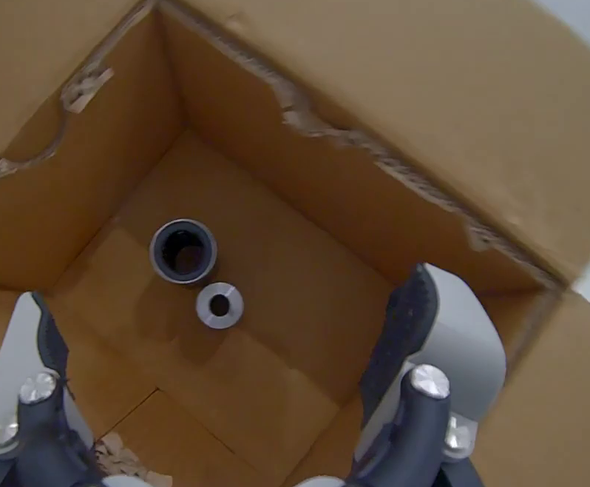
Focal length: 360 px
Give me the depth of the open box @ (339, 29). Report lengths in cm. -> 21.3 cm.
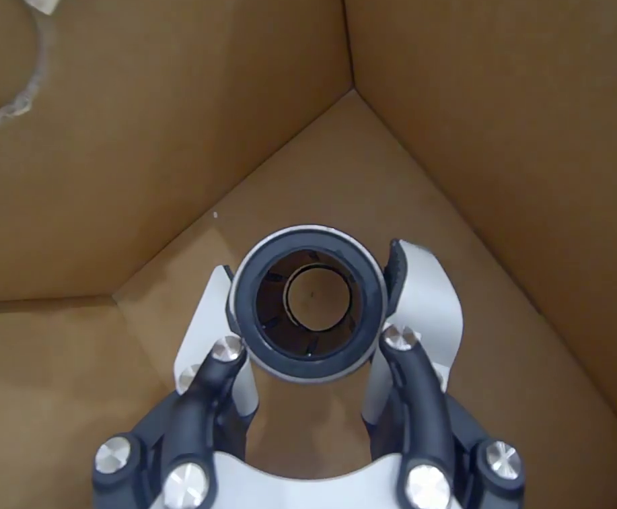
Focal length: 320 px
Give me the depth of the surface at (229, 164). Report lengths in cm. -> 18.5 cm.
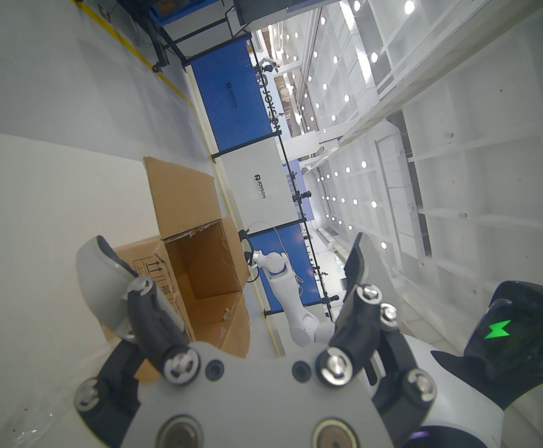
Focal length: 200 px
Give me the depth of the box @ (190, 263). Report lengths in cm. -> 61.2 cm.
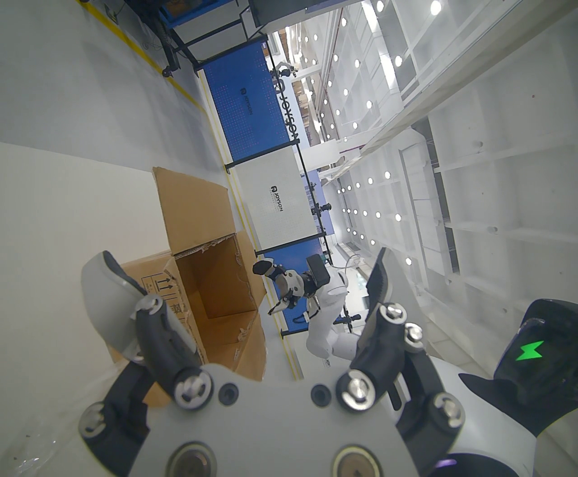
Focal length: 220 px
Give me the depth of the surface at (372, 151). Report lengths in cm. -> 599.1 cm.
